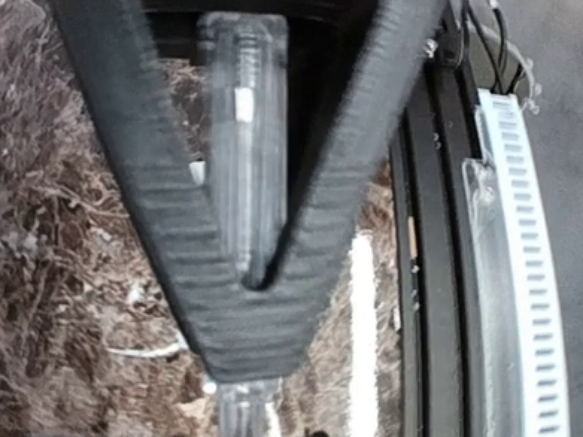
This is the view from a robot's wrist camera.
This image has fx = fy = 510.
From where this photo was taken, how far away is point <388, 305>? Round it.
Answer: about 13 inches
Point <391, 111> vs point <525, 342>, which is nearer the lens?
Answer: point <391, 111>
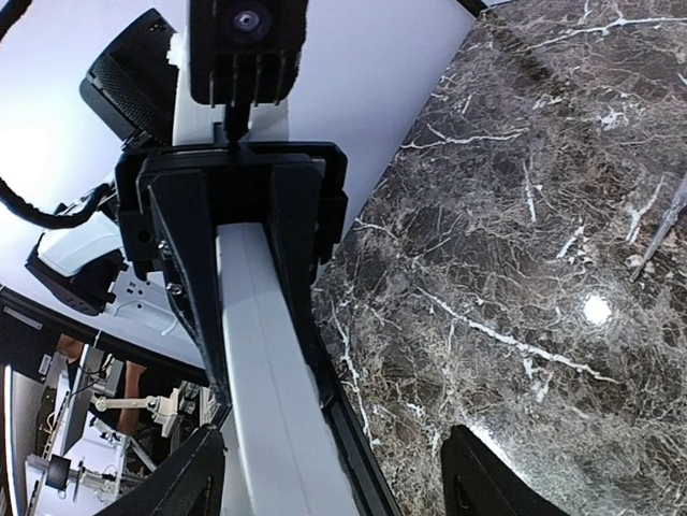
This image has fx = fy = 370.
From where this photo was taken, how far away is point <68, 154>? Round it.
Answer: about 21 inches
Point <262, 237> vs point <505, 36>, which is nearer the lens?
Answer: point <262, 237>
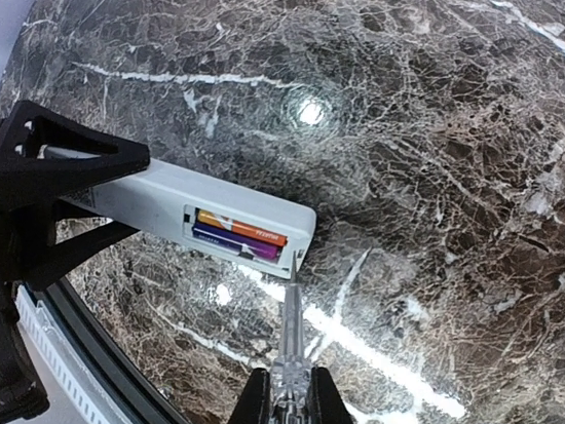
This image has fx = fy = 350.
From where this photo was taken, how far away is point <512, 246>? Round it.
Answer: about 6 inches
Point <185, 420> vs point <359, 300>, which is nearer the lens?
Answer: point <359, 300>
